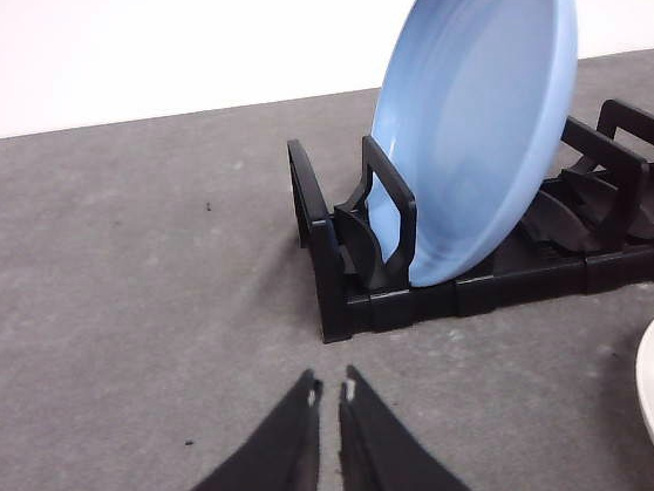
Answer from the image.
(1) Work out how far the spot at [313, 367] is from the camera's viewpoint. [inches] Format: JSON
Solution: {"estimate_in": 11}
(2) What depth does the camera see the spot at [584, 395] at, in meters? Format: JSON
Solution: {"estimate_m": 0.25}
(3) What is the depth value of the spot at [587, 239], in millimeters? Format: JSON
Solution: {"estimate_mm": 318}
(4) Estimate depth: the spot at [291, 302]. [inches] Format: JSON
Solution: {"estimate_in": 13}
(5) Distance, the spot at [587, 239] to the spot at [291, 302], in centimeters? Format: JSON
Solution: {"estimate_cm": 18}
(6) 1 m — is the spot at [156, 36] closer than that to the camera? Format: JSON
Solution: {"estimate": true}
